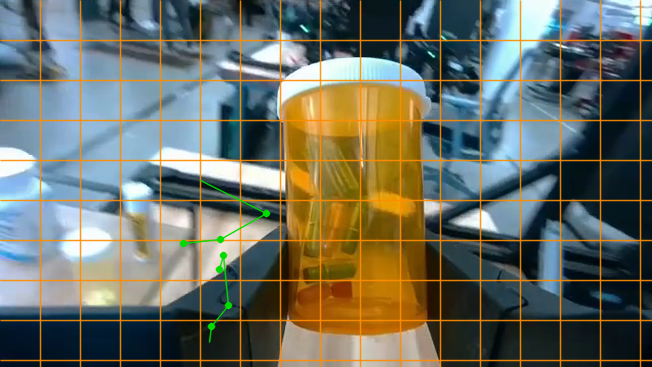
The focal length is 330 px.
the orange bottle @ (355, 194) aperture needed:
39 mm.
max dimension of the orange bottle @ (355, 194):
72 mm.
